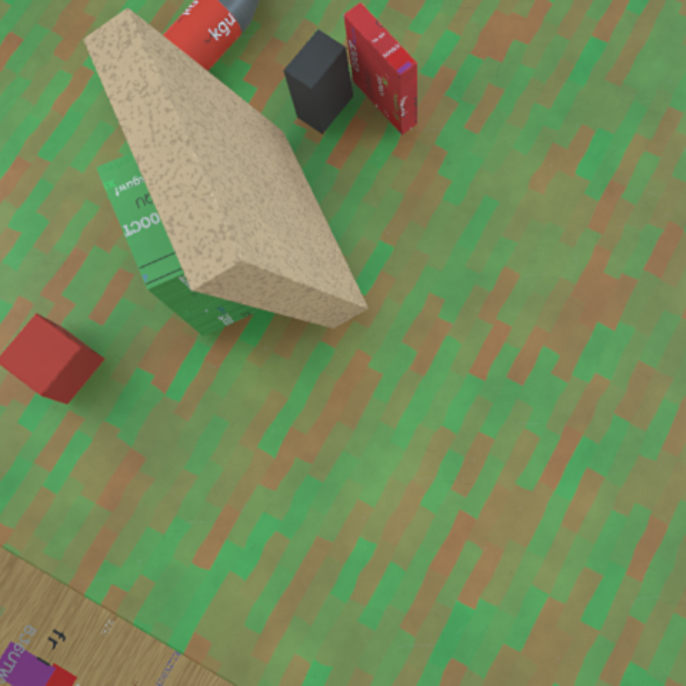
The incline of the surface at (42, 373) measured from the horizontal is 0°.
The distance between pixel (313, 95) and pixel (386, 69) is 59 millimetres.
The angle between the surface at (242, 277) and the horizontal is 90°.
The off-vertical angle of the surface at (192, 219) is 72°.
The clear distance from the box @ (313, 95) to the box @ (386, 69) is 9 millimetres.
